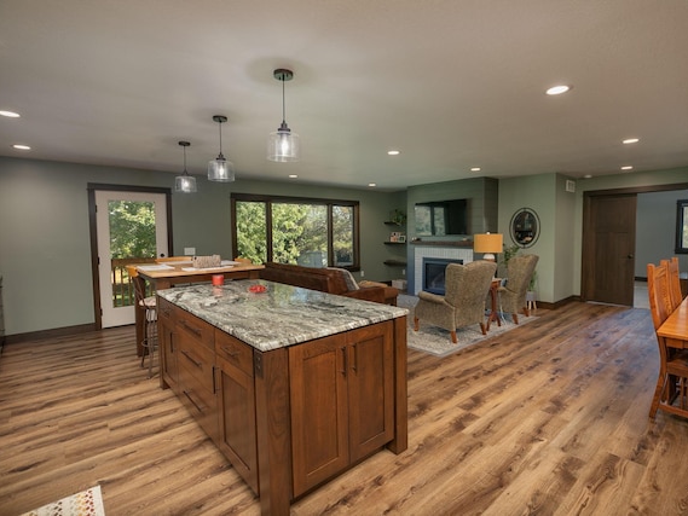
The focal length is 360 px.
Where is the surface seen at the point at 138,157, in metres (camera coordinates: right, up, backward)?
(-2.64, 1.29, -4.62)

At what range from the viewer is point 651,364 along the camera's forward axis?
3595mm

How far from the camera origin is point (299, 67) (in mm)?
2155

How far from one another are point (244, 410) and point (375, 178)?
5.40 m

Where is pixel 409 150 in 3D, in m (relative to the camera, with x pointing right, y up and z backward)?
(0.80, 1.32, -4.36)

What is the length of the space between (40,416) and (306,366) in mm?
2486

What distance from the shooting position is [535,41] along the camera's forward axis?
1870mm

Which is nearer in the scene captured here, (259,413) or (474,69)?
(259,413)

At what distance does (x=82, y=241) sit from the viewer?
509cm

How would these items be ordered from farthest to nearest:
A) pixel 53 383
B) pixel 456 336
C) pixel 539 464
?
pixel 456 336 → pixel 53 383 → pixel 539 464

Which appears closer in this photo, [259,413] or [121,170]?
[259,413]

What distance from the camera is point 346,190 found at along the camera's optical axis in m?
8.02

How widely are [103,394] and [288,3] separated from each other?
3343mm

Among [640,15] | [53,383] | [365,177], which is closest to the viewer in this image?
[640,15]

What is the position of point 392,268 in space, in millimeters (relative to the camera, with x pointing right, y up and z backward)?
(1242, -282, -9082)

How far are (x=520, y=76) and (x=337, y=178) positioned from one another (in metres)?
4.43

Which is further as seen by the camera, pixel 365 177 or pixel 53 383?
pixel 365 177

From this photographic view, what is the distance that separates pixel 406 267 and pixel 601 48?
6770 millimetres

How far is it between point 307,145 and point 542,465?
358 centimetres

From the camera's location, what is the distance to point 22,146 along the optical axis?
4.02 metres

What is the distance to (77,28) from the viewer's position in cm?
173

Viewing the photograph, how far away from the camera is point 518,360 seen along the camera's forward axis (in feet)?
12.3

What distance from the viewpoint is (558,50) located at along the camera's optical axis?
195 cm
